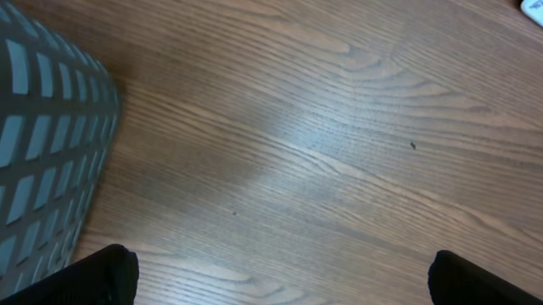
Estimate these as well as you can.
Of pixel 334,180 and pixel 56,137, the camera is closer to pixel 56,137.
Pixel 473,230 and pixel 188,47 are 0.40 m apart.
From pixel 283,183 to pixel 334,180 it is 0.06 m.
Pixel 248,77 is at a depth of 0.33 m.
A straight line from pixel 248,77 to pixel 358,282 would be 0.27 m long.
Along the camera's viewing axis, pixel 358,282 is 0.37 m out.
